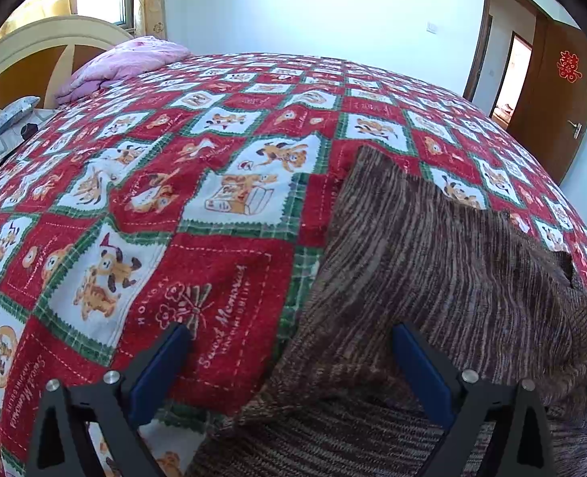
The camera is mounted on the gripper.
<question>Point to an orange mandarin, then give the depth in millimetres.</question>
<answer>I don't see an orange mandarin.</answer>
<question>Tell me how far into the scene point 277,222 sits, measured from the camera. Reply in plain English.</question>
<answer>By my estimate, point 277,222 is 155 mm from the camera.</answer>
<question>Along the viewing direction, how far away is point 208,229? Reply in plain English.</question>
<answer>The range from the camera to point 208,229 is 152 mm.</answer>
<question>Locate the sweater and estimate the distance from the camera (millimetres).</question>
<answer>449,270, 123 mm</answer>
